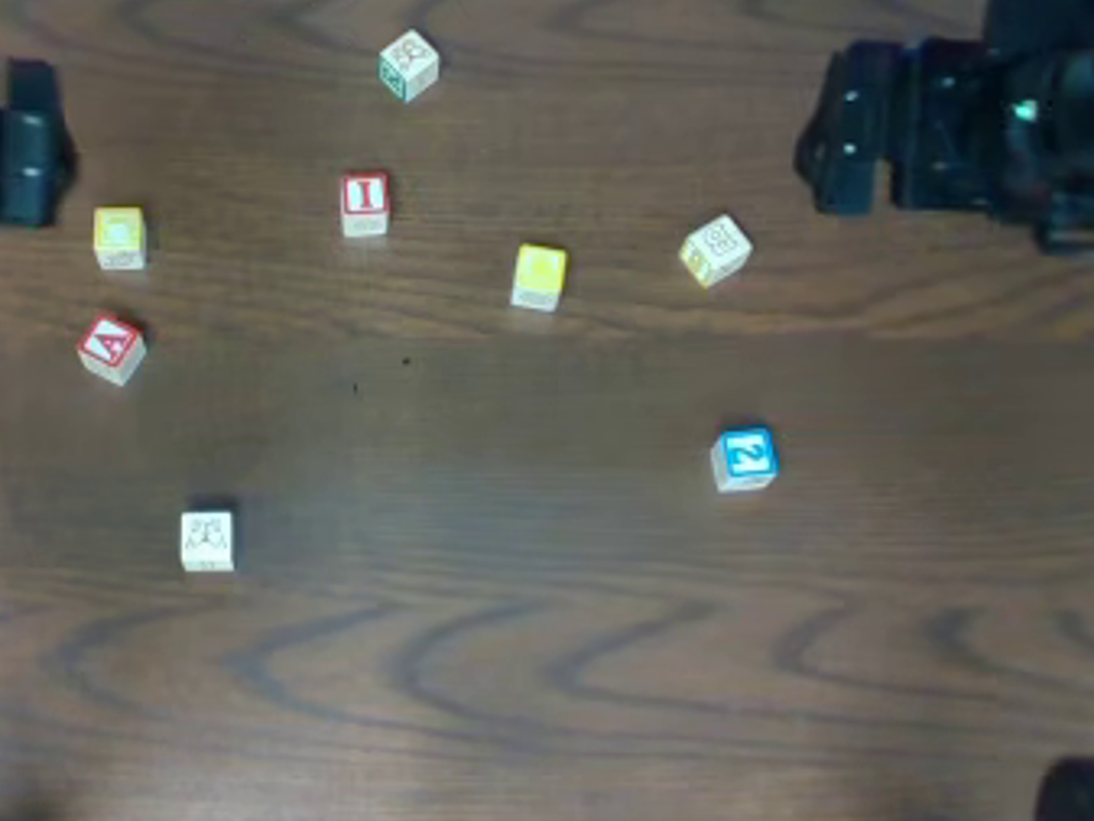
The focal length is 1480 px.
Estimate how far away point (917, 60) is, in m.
0.574
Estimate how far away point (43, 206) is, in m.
0.603
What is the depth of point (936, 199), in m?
0.577
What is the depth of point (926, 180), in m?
0.576
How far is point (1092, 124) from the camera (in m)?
0.504
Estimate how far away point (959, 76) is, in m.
0.576
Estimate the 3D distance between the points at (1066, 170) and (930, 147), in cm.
5.8
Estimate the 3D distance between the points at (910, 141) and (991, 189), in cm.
3.9
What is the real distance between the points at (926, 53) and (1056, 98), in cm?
6.6
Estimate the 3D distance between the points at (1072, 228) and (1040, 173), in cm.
6.9
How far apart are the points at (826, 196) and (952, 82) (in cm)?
6.3
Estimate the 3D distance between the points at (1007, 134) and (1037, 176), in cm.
1.9
